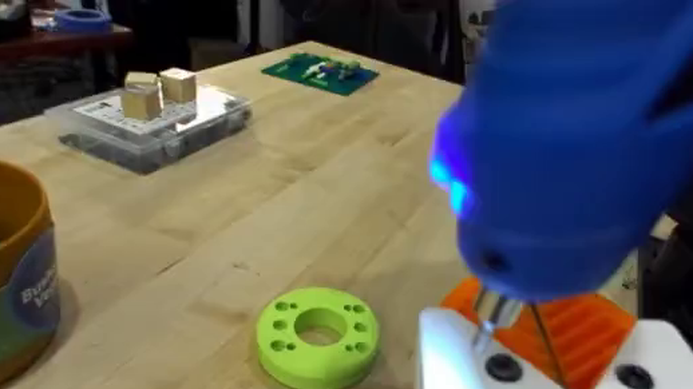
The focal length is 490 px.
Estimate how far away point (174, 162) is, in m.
0.55
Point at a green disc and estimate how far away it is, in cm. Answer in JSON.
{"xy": [317, 338], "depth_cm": 36.7}
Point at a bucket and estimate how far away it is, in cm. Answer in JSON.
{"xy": [7, 289], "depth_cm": 27.4}
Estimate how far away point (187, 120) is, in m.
0.57
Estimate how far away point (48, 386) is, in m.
0.30
